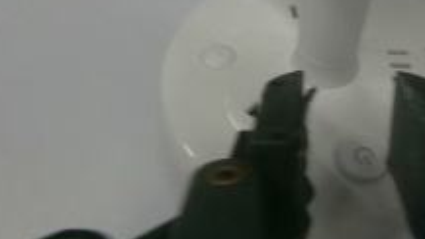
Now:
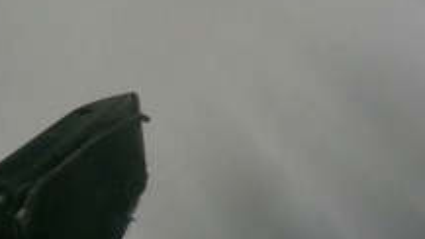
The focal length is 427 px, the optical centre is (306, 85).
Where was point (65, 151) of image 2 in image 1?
on the gripper
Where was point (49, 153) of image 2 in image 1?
on the gripper
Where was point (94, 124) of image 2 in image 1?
on the gripper
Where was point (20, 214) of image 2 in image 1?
on the gripper
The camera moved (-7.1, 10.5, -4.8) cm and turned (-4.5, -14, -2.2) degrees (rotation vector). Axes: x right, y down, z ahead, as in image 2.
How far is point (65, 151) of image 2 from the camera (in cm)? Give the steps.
Match in image 1: it moves with the camera, so can't triangulate
Estimated depth: about 6.5 cm
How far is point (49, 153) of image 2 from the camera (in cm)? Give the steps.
Match in image 1: it moves with the camera, so can't triangulate
Estimated depth: about 6.4 cm
